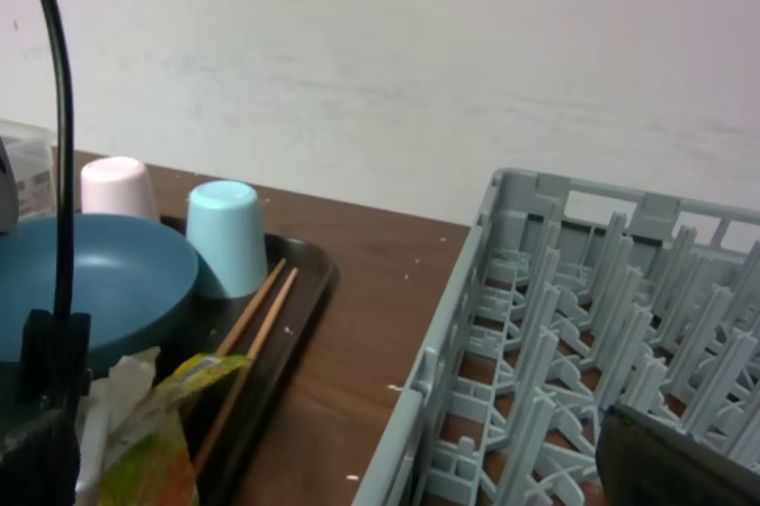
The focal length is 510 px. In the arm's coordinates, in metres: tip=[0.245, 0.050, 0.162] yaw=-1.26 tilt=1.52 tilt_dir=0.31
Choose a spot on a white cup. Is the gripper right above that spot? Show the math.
White cup: at (116, 187)
Going straight down, the gripper lands: below the image
Gap right in the image ~ -0.195 m
Gap up in the image ~ 0.351 m
Image right, in the arm's axes = (cos(yaw), sin(yaw)) = (cos(-1.26), sin(-1.26)) = (0.306, -0.952)
Image up, in the arm's axes = (-sin(yaw), cos(yaw)) = (0.952, 0.306)
Move = gap right * image right + gap up * image up = -0.195 * (0.306, -0.952) + 0.351 * (0.952, 0.306) = (0.274, 0.293) m
New position = tip + move = (0.245, 0.050) + (0.274, 0.293) = (0.519, 0.343) m
Distance to move = sqrt(0.274**2 + 0.293**2) = 0.401 m
Lined up (within 0.02 m)? 0.401 >= 0.02, so no
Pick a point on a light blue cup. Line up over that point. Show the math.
Light blue cup: at (224, 231)
Going straight down, the gripper lands: below the image
Gap right in the image ~ -0.091 m
Gap up in the image ~ 0.302 m
Image right, in the arm's axes = (cos(yaw), sin(yaw)) = (cos(-1.26), sin(-1.26)) = (0.306, -0.952)
Image up, in the arm's axes = (-sin(yaw), cos(yaw)) = (0.952, 0.306)
Move = gap right * image right + gap up * image up = -0.091 * (0.306, -0.952) + 0.302 * (0.952, 0.306) = (0.260, 0.179) m
New position = tip + move = (0.245, 0.050) + (0.260, 0.179) = (0.505, 0.229) m
Distance to move = sqrt(0.260**2 + 0.179**2) = 0.316 m
Lined up already (within 0.02 m)? 0.316 >= 0.02, so no
